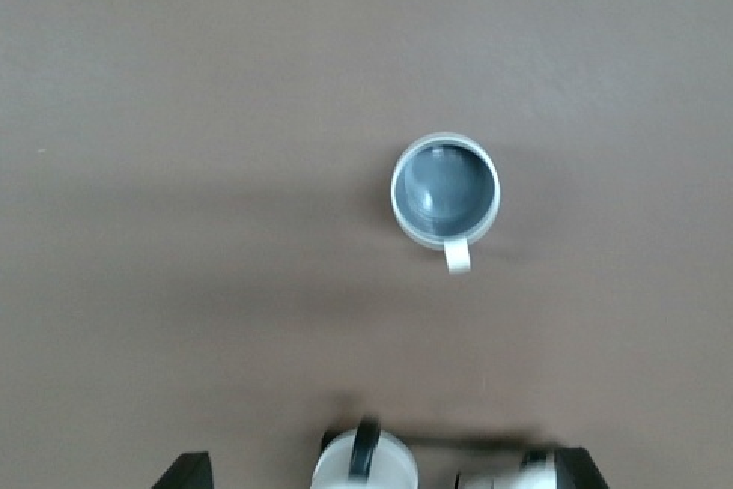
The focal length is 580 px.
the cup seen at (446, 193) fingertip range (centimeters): 38
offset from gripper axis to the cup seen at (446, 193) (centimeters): 3 right; 7 up
